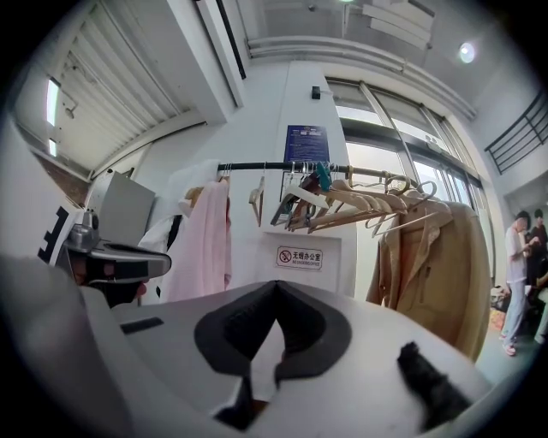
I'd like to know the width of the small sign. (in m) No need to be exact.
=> 0.11 metres.
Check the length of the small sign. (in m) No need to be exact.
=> 0.25 metres.
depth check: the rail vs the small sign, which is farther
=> The small sign.
